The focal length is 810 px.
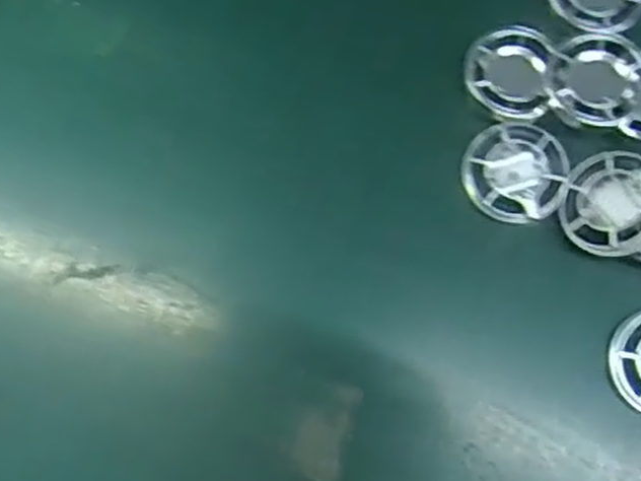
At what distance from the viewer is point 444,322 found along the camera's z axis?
32.8cm

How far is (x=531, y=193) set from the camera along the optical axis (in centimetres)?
31.0

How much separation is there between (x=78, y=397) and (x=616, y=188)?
21.8 cm

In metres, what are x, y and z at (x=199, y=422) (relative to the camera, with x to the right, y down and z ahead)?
(-0.046, 0.069, 0.308)

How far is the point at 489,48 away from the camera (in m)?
0.324

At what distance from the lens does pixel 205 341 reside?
0.313m

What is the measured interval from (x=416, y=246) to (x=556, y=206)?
6.1 cm

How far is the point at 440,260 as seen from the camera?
0.336 meters

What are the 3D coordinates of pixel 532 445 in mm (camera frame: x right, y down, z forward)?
(78, 76, 300)

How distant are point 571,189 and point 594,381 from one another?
0.072m

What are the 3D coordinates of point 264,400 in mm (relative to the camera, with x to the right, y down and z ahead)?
(-22, 61, 309)

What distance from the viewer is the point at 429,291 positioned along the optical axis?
0.335 m

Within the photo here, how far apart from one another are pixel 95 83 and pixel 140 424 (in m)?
0.157

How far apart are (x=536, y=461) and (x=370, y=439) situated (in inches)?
2.48

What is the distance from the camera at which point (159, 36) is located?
37.7cm

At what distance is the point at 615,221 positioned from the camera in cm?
29.8

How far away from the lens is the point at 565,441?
0.984ft

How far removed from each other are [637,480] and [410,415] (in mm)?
85
